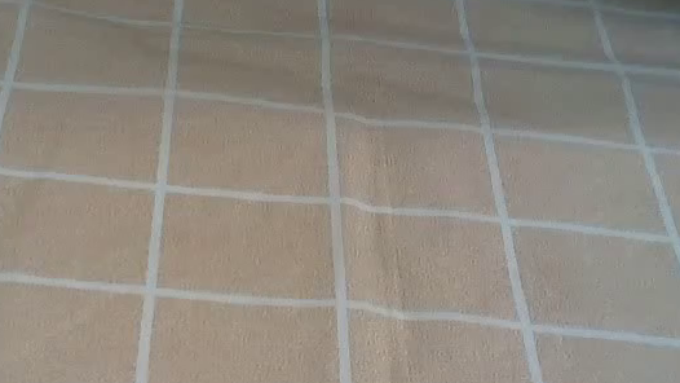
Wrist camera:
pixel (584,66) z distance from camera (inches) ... 15.5
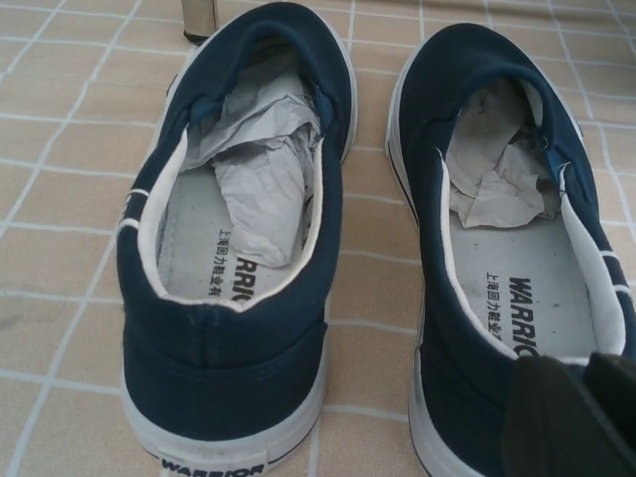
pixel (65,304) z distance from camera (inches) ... 10.3
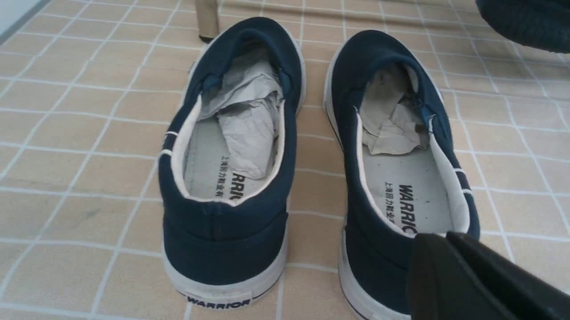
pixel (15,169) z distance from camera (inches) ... 10.8
